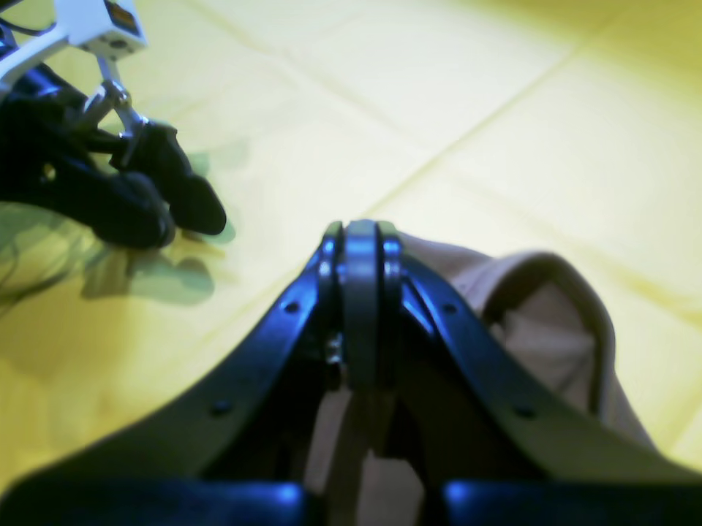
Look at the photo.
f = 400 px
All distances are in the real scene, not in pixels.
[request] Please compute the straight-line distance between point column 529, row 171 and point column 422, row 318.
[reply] They're about 25.8 cm apart.
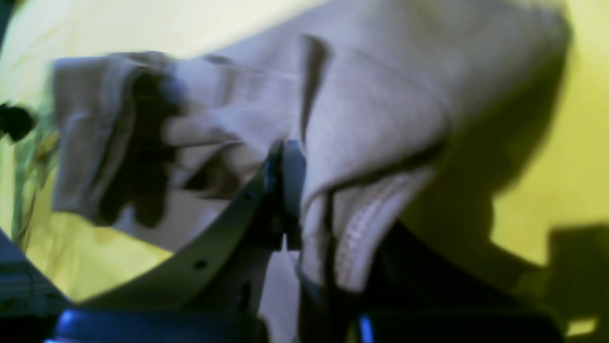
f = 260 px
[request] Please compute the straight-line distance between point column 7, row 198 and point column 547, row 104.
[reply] They're about 63.6 cm apart.
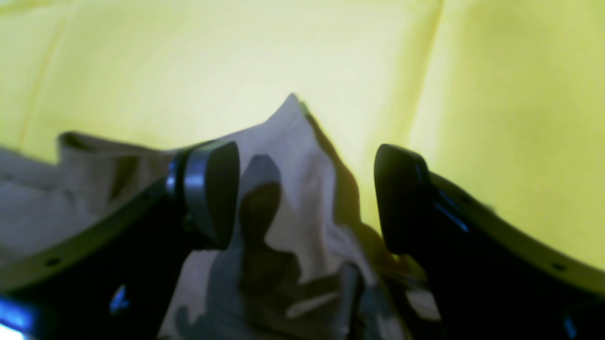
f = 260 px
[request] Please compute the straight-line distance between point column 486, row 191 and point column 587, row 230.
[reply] They're about 4.7 cm apart.
